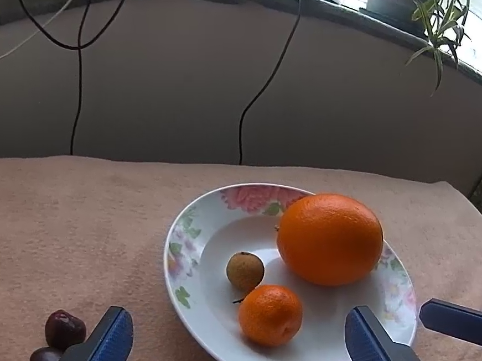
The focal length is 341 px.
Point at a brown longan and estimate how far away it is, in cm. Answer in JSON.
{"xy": [244, 271], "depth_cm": 21.6}
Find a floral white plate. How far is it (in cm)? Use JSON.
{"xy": [202, 234], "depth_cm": 23.4}
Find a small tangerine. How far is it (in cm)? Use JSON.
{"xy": [269, 314], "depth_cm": 18.1}
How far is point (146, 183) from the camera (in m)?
0.299
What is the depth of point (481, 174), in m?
0.718
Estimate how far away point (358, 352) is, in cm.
10.0
